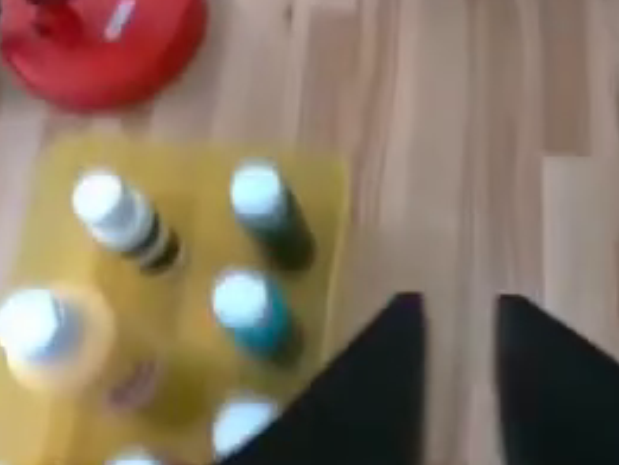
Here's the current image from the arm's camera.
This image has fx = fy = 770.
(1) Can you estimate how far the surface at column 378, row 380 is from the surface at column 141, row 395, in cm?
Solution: Roughly 31.8 cm in a straight line.
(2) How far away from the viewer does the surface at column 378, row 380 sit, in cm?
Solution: That's 7.8 cm.
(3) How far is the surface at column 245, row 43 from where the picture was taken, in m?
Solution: About 0.560 m from the camera.
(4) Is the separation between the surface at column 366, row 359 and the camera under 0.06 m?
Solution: No.
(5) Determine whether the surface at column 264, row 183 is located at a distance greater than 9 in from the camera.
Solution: Yes.
